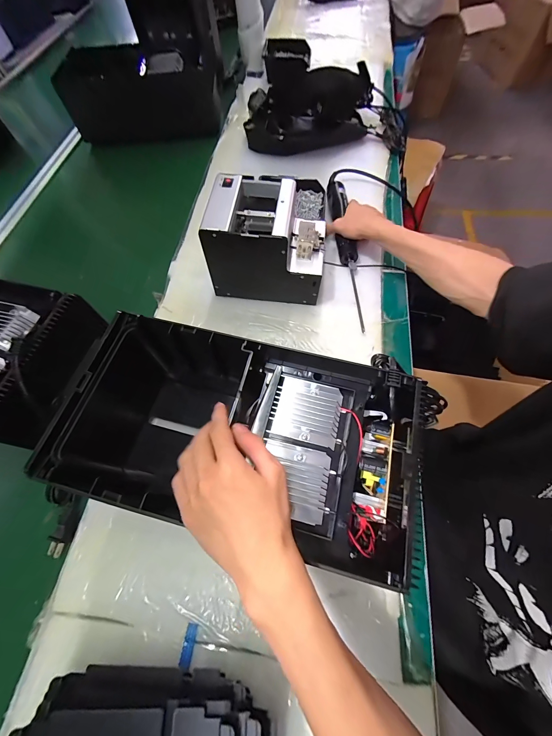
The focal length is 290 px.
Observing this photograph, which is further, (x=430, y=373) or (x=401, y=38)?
(x=401, y=38)

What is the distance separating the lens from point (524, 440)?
287mm

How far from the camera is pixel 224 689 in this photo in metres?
0.264

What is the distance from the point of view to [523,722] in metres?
0.255

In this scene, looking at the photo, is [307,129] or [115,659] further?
[307,129]

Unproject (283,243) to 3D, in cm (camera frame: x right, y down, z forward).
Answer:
(1.1, -17.1, 39.7)

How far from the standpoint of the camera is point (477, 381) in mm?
767

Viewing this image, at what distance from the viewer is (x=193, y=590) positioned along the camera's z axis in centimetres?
33.4

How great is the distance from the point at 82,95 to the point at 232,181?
1.859 feet

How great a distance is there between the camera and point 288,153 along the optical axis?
0.685 meters

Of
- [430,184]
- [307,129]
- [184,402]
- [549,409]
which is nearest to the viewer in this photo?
[549,409]

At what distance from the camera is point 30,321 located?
0.403m

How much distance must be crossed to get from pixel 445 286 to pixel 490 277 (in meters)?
0.053

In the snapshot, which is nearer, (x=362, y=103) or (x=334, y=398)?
(x=334, y=398)

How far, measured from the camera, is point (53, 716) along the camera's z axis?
0.794 feet

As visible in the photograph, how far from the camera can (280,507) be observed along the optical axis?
228 mm

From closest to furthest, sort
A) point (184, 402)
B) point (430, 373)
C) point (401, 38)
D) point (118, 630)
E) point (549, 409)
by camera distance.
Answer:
point (549, 409) → point (118, 630) → point (184, 402) → point (430, 373) → point (401, 38)

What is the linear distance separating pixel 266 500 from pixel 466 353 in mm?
1003

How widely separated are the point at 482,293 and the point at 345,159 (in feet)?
1.736

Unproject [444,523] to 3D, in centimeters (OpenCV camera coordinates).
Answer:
(20.2, 18.6, 34.6)

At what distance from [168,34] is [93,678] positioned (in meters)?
1.320

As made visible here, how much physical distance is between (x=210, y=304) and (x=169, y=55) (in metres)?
0.717

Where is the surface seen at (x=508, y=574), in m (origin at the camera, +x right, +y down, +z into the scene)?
(0.208, 0.185, 0.258)
